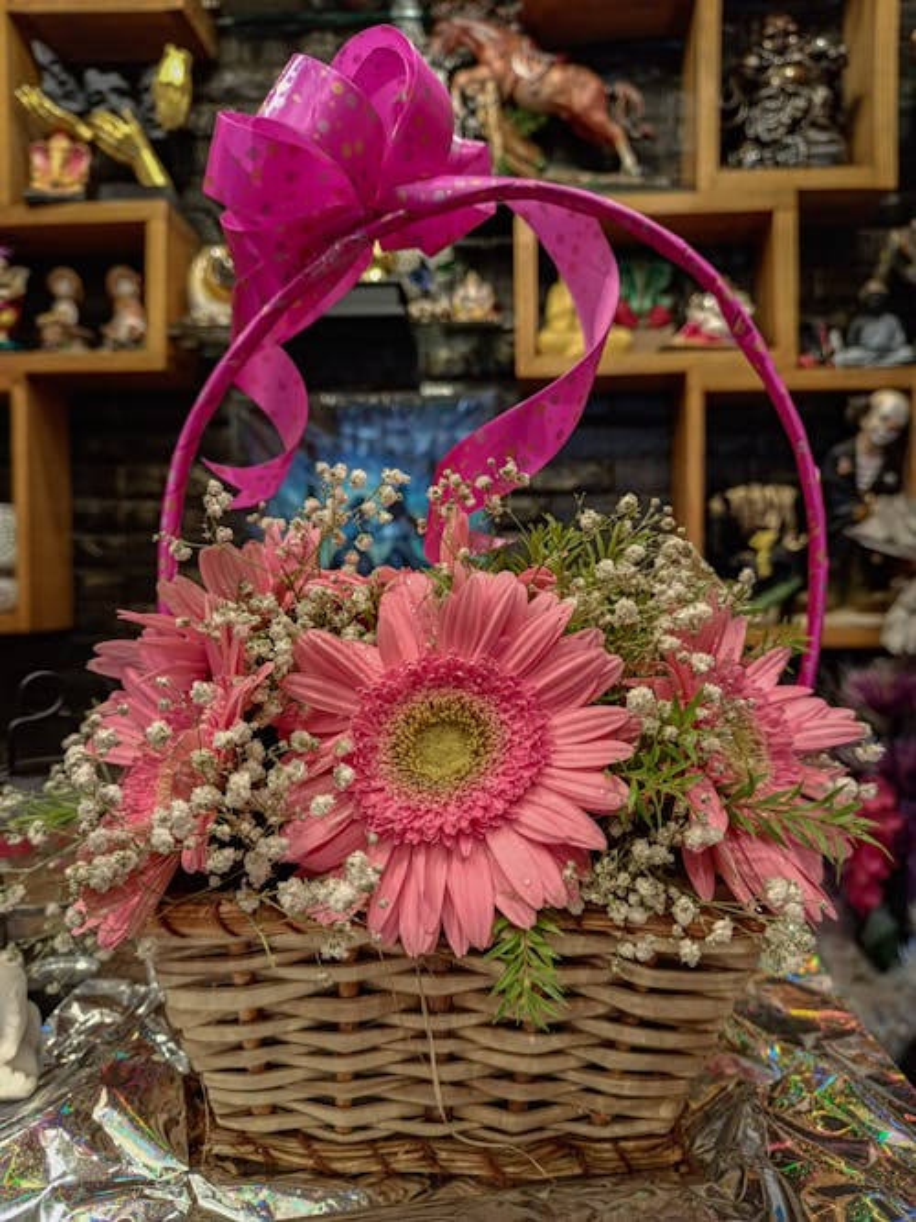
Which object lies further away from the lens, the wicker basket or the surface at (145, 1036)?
the surface at (145, 1036)
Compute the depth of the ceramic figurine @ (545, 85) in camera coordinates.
109 cm
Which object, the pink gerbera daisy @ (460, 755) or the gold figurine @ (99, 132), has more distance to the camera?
the gold figurine
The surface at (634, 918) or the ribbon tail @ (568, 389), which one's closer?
the surface at (634, 918)
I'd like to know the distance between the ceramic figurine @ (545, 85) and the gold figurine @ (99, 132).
36 cm
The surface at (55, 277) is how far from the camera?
113 cm
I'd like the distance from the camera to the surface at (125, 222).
107 cm
